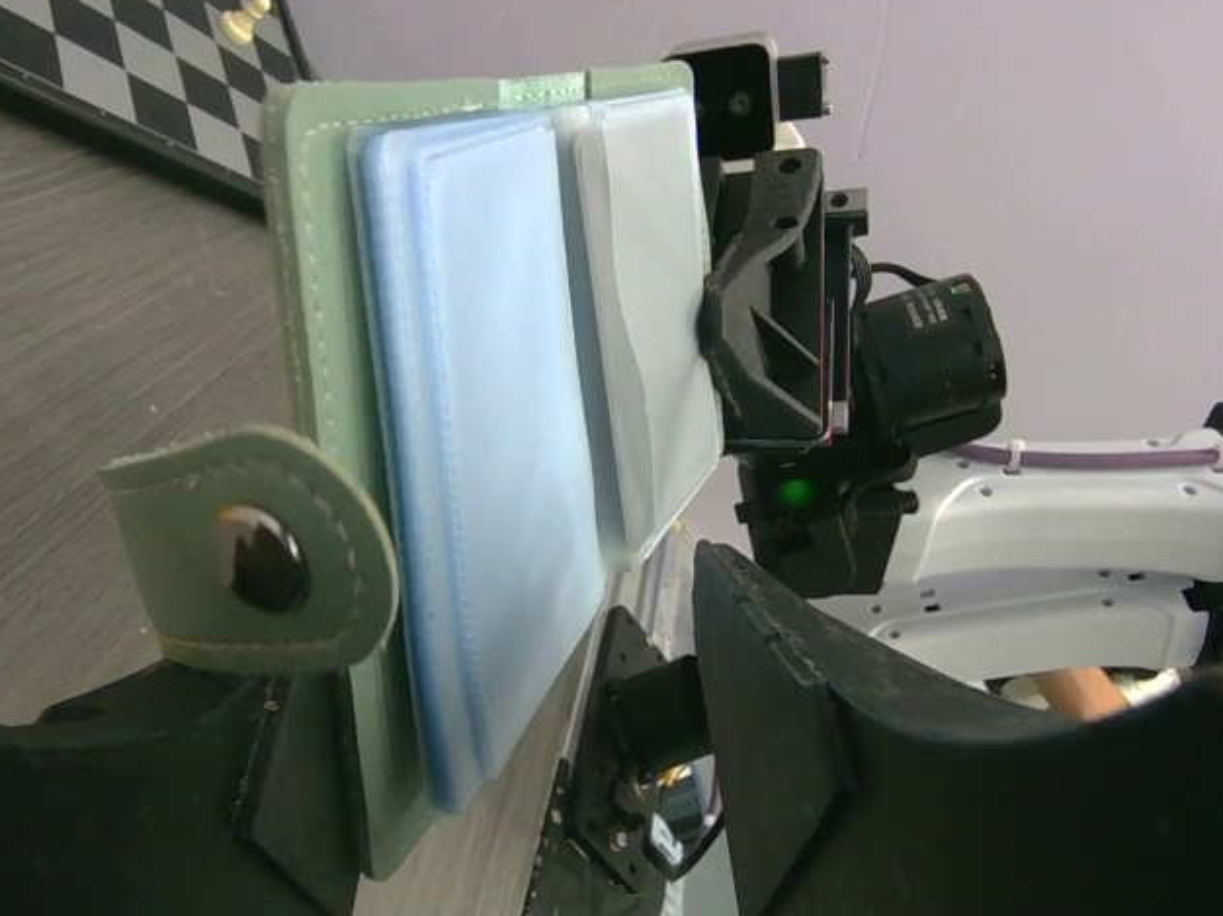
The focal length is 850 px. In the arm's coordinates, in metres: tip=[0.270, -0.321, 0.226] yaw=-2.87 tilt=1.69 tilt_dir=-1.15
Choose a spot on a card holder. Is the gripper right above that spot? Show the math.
Card holder: pixel (460, 178)
Where the gripper would land: (542, 552)
Gap right in the picture ≈ -0.059 m
Gap up in the picture ≈ -0.001 m
Picture right, in the arm's axes = (cos(yaw), sin(yaw)) = (cos(-2.87), sin(-2.87)) = (-0.963, -0.268)
Picture up, in the arm's axes = (-sin(yaw), cos(yaw)) = (0.268, -0.963)
Move = gap right × picture right + gap up × picture up = -0.059 × (-0.963, -0.268) + (-0.001) × (0.268, -0.963) = (0.057, 0.017) m
Target = tip + move = (0.270, -0.321) + (0.057, 0.017) = (0.327, -0.304) m
Distance to move = √(0.057² + 0.017²) = 0.059 m
Lined up (within 0.02 m)? 0.059 ≥ 0.02, so no
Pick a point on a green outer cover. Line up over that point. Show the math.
Green outer cover: pixel (315, 114)
Where the gripper would land: (542, 552)
Gap right in the picture ≈ -0.077 m
Gap up in the picture ≈ -0.015 m, after correcting for the viewing angle (in raw pixels, the point is above the landing spot)
Picture right, in the arm's axes = (cos(yaw), sin(yaw)) = (cos(-2.87), sin(-2.87)) = (-0.963, -0.268)
Picture up, in the arm's axes = (-sin(yaw), cos(yaw)) = (0.268, -0.963)
Move = gap right × picture right + gap up × picture up = -0.077 × (-0.963, -0.268) + (-0.015) × (0.268, -0.963) = (0.070, 0.035) m
Target = tip + move = (0.270, -0.321) + (0.070, 0.035) = (0.340, -0.286) m
Distance to move = √(0.070² + 0.035²) = 0.078 m
Already lined up (within 0.02 m)? 0.078 ≥ 0.02, so no
